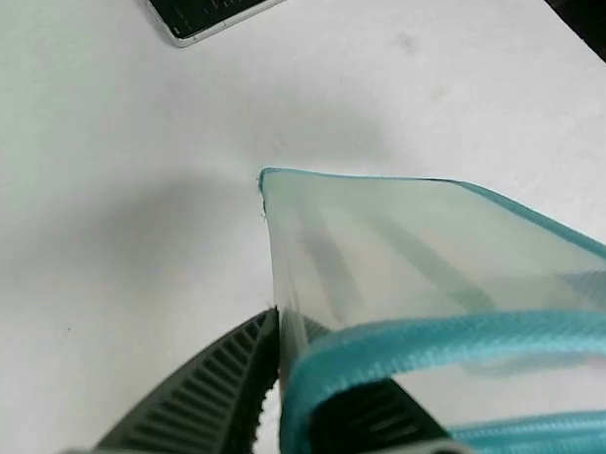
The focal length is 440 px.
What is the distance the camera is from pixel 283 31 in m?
0.388

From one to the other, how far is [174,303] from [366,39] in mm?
276

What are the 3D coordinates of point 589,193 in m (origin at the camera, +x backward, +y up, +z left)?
(-0.383, 0.029, -0.247)

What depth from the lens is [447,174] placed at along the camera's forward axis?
37.1cm

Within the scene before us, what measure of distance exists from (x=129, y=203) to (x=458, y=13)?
1.106ft

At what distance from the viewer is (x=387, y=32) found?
40.0cm

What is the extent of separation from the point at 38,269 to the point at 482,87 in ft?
1.267

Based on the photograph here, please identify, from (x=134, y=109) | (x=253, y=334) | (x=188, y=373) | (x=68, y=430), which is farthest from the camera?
(x=134, y=109)

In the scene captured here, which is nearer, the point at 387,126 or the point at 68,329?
the point at 68,329

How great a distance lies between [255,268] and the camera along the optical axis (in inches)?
13.08

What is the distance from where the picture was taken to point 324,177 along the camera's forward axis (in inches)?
13.92

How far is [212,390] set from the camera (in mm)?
95

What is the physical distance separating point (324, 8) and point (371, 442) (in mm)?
395

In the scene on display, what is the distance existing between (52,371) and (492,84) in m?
0.416

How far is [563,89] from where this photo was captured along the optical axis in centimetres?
40.6

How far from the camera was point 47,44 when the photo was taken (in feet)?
1.178

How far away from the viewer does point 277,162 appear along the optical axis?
35.6cm

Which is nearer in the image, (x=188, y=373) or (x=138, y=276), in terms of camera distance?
(x=188, y=373)

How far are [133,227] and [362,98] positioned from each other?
213mm

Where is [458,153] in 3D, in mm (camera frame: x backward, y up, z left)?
(-378, 63, -132)

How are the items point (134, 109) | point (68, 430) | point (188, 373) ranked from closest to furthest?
1. point (188, 373)
2. point (68, 430)
3. point (134, 109)

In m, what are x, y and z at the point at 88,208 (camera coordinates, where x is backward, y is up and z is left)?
(-0.328, 0.014, 0.158)

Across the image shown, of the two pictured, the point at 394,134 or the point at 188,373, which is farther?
the point at 394,134
